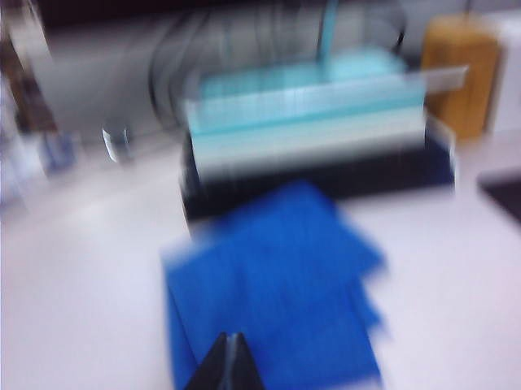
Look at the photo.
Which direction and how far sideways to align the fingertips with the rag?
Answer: 1.3 centimetres right.
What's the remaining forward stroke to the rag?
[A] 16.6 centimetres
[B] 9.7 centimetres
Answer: [A] 16.6 centimetres
